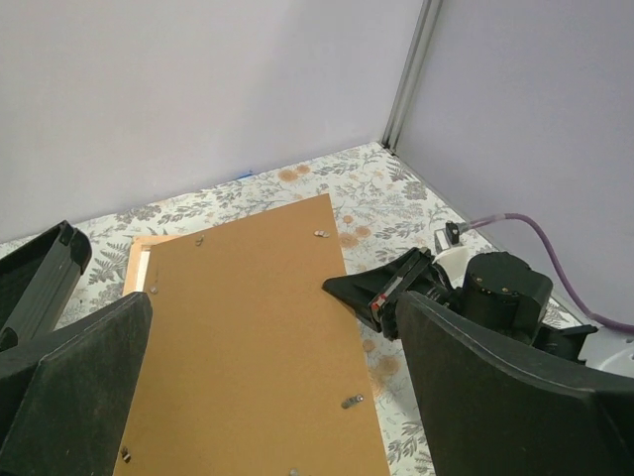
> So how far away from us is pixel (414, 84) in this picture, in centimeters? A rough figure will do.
Around 92 centimeters
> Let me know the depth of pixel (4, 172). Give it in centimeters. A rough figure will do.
Around 58 centimeters
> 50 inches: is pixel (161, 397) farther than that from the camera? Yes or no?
No
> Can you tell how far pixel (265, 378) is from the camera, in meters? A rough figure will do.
Around 0.47 meters
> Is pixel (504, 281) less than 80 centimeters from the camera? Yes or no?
Yes
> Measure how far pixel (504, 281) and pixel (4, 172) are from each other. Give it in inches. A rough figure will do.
Around 26 inches
